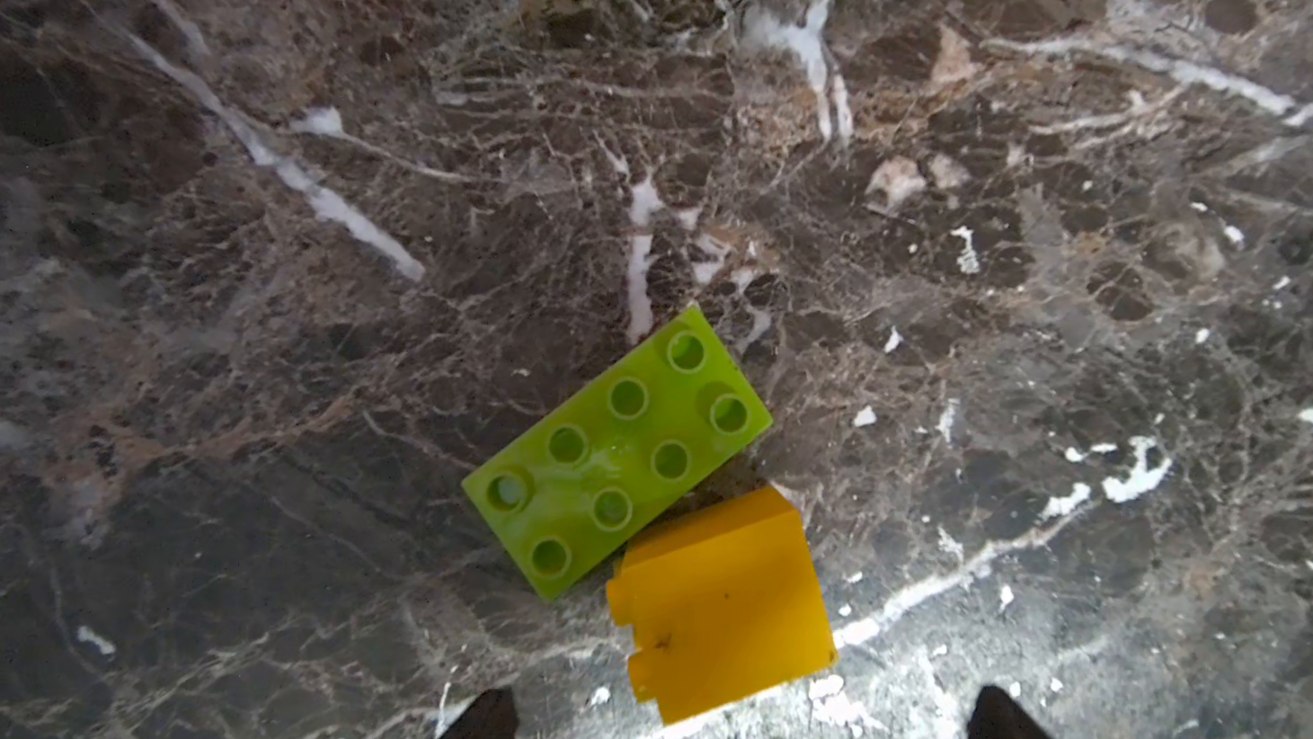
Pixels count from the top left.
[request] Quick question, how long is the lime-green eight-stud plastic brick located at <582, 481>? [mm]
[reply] 63 millimetres
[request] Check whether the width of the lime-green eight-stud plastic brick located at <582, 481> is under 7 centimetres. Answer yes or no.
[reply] yes
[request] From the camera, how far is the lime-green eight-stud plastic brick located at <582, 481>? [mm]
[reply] 135 millimetres
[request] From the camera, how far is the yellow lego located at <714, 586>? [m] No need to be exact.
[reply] 0.12 metres
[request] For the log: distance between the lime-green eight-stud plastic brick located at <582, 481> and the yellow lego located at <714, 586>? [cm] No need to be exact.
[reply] 4 centimetres
